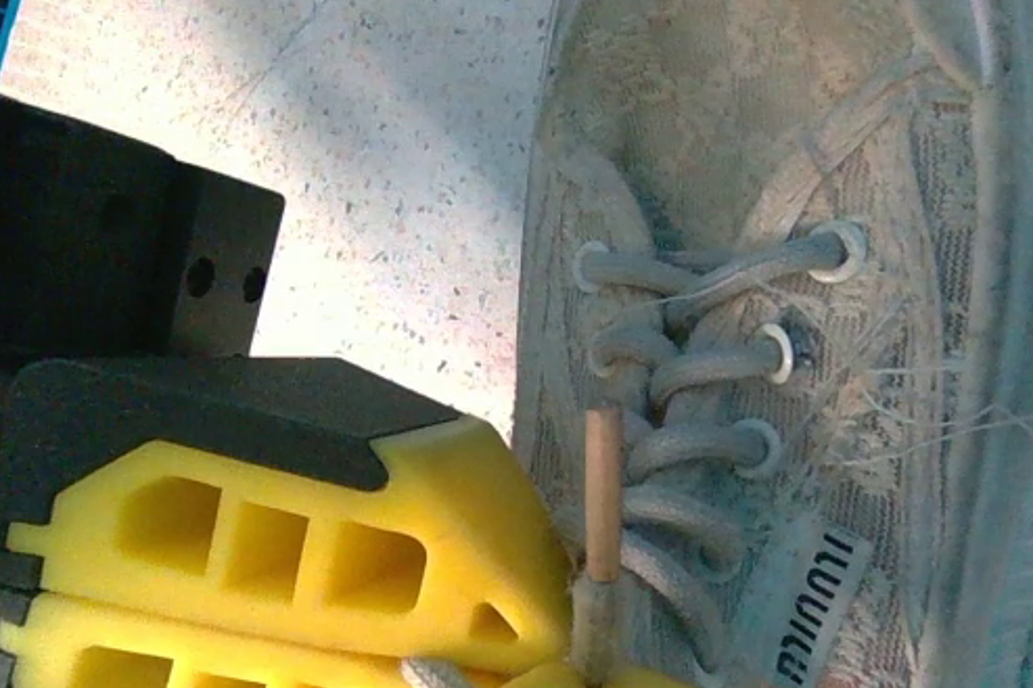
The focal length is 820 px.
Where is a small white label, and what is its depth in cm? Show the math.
Pixel: (801, 590)
Edges: (762, 680), (829, 526)
Apparent size = √((829 − 762)² + (680 − 526)²) = 168 px
Real size ≈ 2.4 cm
Depth = focal length × real size / apparent size = 820 × 2.4 / 168 = 11.7 cm
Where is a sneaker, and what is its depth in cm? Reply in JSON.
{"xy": [824, 231], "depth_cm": 11.8}
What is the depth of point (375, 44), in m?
0.266
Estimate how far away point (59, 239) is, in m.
0.110
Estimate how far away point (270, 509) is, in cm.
9.4
